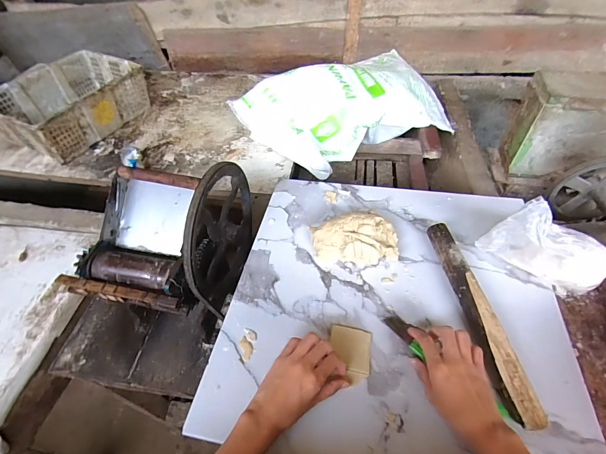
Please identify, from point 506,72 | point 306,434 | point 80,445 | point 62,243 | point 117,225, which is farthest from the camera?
point 506,72

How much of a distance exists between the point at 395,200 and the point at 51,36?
1797 millimetres

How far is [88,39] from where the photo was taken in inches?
58.62

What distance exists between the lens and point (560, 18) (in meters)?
1.318

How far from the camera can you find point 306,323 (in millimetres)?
502

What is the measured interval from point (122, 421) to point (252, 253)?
99.8 centimetres

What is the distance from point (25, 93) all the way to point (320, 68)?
1085 millimetres

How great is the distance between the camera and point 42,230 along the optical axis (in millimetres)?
979

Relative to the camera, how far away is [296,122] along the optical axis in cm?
107.4

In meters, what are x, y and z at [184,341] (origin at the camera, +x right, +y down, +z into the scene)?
(-0.261, 0.254, 0.727)

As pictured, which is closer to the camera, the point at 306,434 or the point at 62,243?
the point at 306,434

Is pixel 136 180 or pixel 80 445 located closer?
pixel 136 180

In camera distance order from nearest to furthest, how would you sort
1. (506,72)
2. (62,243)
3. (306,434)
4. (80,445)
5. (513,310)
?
(306,434), (513,310), (62,243), (80,445), (506,72)

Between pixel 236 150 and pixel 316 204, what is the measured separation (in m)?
0.596

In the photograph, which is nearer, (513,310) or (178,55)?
(513,310)

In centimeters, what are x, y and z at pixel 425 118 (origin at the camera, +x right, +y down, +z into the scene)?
(40.0, -35.4, 107.1)

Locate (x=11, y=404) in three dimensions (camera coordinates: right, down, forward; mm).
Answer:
(-616, 374, 694)

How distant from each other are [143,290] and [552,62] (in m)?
1.800

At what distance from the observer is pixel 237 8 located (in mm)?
1380

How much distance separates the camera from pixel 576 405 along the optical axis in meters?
0.410

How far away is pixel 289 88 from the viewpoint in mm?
1071

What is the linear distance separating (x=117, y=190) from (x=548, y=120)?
100.0 cm

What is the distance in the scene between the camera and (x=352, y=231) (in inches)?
21.72
